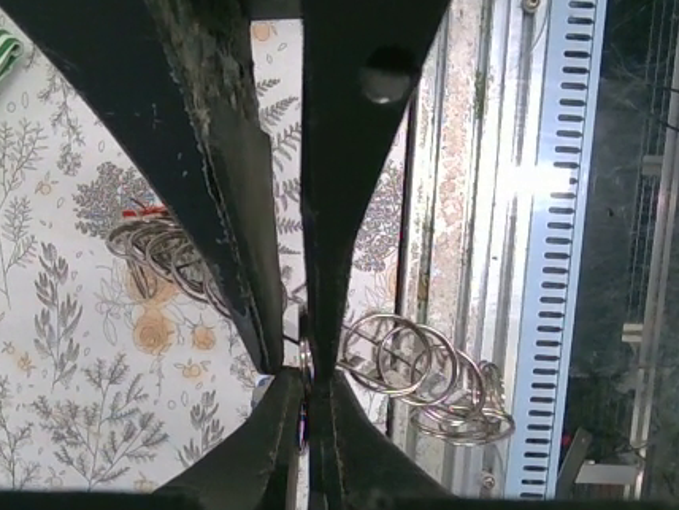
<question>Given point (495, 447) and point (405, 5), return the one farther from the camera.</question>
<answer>point (495, 447)</answer>
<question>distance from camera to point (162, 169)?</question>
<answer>9.7 cm</answer>
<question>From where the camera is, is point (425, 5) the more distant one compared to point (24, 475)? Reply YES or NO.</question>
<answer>NO</answer>
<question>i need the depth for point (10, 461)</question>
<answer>45.3 cm</answer>
